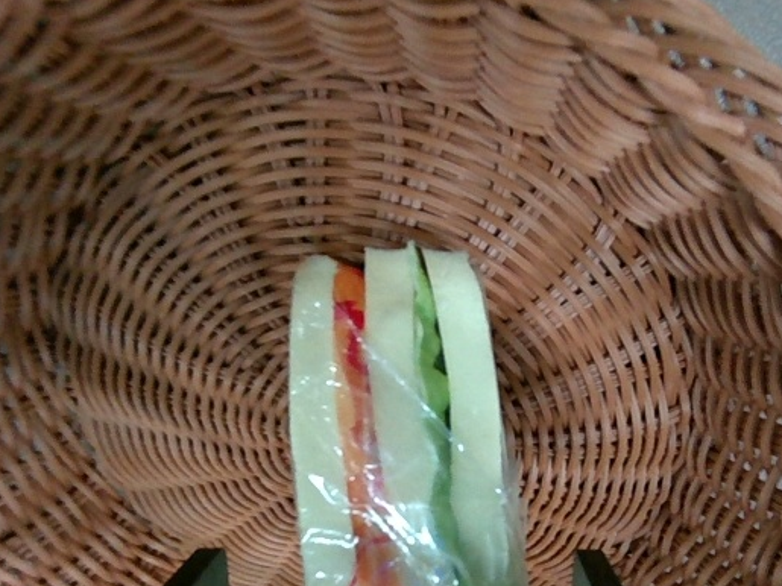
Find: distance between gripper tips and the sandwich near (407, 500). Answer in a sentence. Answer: From the fingertips, the distance to the sandwich near (407, 500) comes to 37 millimetres.
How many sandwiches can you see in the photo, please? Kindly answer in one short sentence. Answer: There is one sandwich.
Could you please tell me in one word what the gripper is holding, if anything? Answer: Nothing
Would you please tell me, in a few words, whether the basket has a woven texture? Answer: Yes, it is woven.
